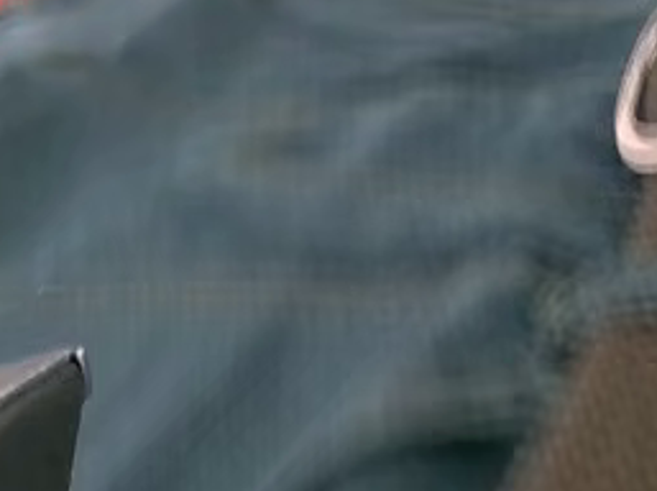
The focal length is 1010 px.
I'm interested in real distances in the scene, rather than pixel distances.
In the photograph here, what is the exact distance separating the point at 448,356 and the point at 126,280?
0.359 feet

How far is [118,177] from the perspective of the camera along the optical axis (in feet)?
1.006

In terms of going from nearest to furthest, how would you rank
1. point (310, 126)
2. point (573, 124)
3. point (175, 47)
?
1. point (573, 124)
2. point (310, 126)
3. point (175, 47)

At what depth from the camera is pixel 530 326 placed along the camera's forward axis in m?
0.173

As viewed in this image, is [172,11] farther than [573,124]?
Yes

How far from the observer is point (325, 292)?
21.8 cm

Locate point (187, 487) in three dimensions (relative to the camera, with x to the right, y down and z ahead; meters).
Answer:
(-0.026, 0.044, 0.180)

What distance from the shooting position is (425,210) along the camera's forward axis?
22.7 centimetres

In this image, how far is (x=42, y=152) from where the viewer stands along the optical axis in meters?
0.334

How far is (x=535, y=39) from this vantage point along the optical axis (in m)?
0.277

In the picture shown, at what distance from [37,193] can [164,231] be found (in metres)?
0.069

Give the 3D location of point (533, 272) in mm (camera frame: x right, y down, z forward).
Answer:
(38, 5, 188)

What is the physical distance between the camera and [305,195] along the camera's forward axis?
10.03 inches

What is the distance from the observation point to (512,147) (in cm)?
23.2

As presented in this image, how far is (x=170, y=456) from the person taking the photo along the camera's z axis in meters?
0.192

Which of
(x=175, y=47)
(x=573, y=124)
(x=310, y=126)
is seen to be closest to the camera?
(x=573, y=124)

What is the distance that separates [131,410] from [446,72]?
128 millimetres

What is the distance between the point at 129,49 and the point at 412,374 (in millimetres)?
226

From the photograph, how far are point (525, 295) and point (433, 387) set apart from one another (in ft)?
0.087

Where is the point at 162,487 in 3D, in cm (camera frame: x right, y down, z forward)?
(-3.1, 4.5, 18.4)

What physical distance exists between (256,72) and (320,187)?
84mm

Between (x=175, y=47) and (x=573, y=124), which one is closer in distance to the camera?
(x=573, y=124)
